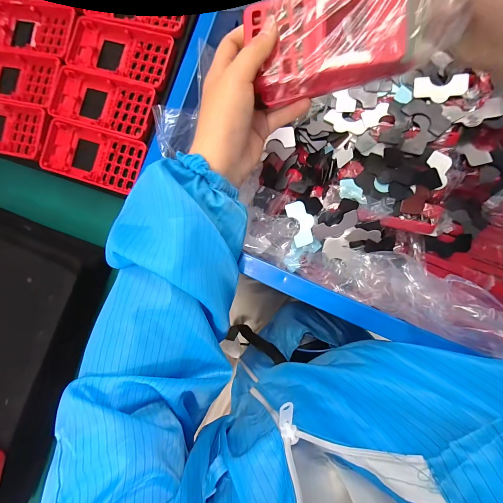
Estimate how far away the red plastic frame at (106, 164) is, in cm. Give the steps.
Opposite edges: (45, 140), (140, 170)
Real span ~ 11.8 cm
Span in pixels = sqrt((140 - 45)**2 + (170 - 140)**2) = 100 px
Focal length ~ 260 px
Distance = focal length * real span / span in pixels = 260 * 11.8 / 100 = 30.7 cm
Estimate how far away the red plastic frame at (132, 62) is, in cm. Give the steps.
Opposite edges: (73, 36), (171, 65)
Real span ~ 12.2 cm
Span in pixels = sqrt((171 - 73)**2 + (65 - 36)**2) = 102 px
Distance = focal length * real span / span in pixels = 260 * 12.2 / 102 = 31.1 cm
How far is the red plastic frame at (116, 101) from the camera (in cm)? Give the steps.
Opposite edges: (55, 89), (152, 115)
Real span ~ 11.8 cm
Span in pixels = sqrt((152 - 55)**2 + (115 - 89)**2) = 100 px
Distance = focal length * real span / span in pixels = 260 * 11.8 / 100 = 30.7 cm
